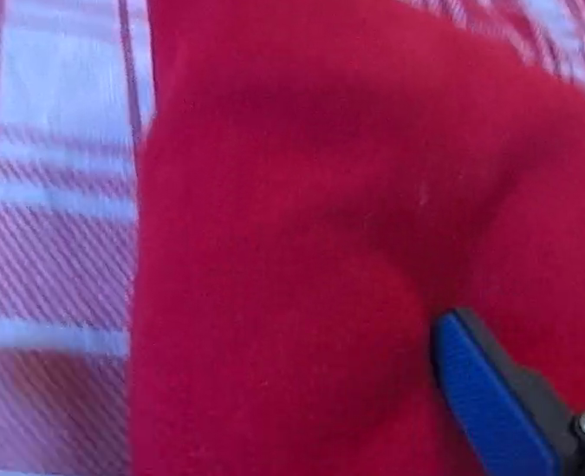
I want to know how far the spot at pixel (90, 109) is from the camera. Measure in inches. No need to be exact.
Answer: Maybe 5 inches.
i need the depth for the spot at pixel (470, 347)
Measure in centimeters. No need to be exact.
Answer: Close to 10 centimeters.
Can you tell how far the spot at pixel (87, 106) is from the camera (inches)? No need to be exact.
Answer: It's roughly 5 inches from the lens.
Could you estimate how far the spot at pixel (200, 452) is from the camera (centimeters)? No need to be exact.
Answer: Around 9 centimeters.
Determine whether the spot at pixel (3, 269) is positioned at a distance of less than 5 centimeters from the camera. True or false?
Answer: False
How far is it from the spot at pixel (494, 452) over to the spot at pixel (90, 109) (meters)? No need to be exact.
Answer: Approximately 0.11 meters.
